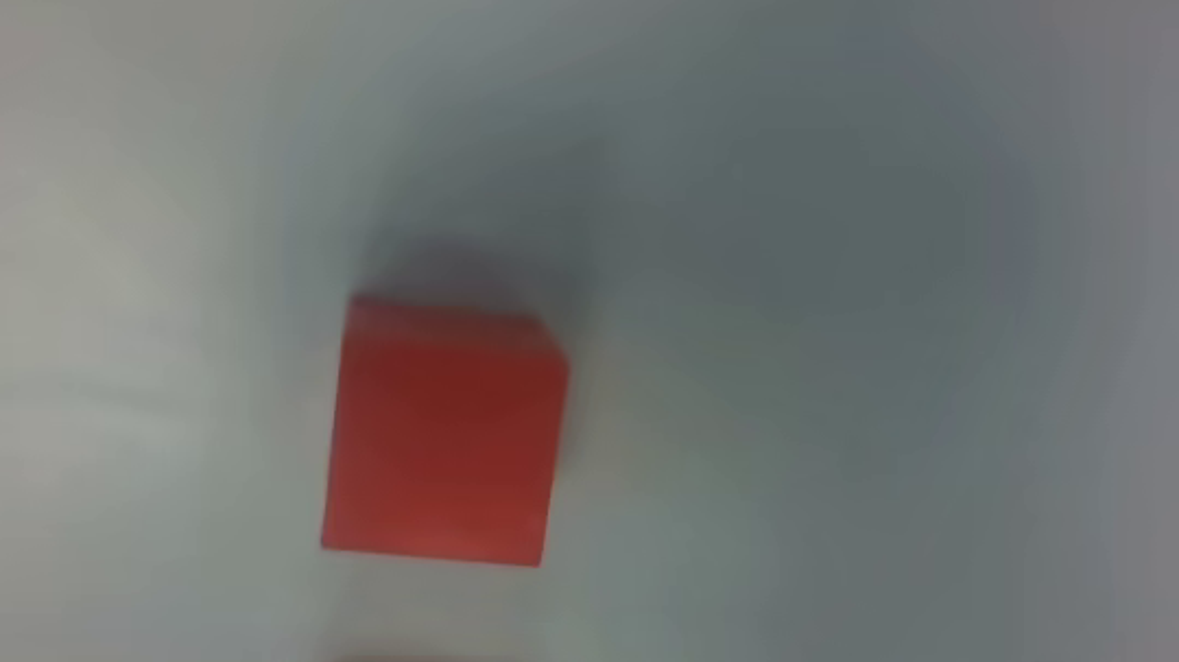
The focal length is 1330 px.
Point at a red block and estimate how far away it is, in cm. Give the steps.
Position in the image: (444, 429)
Edge pixels: (335, 413), (559, 436)
Size in the image = √((559 - 335)² + (436 - 413)²) = 225 px
True size ≈ 4.0 cm
Distance from the camera = focal length × true size / size in the image = 1330 × 4.0 / 225 = 23.6 cm
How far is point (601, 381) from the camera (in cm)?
27.9
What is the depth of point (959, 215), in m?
0.278
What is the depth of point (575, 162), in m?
0.269
